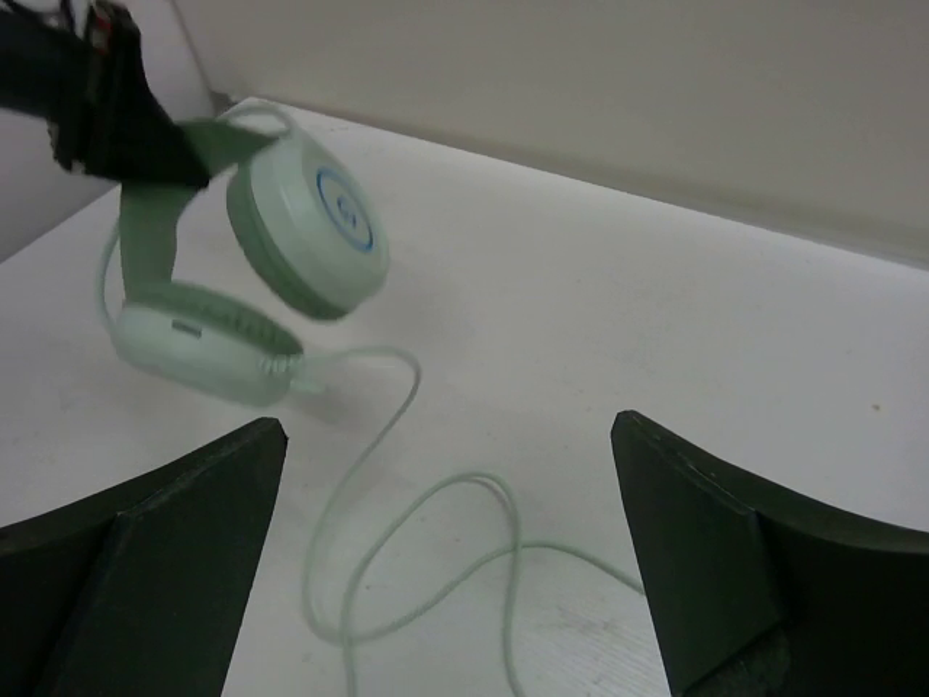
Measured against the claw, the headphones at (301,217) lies left.
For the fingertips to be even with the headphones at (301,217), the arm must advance 0.167 m.
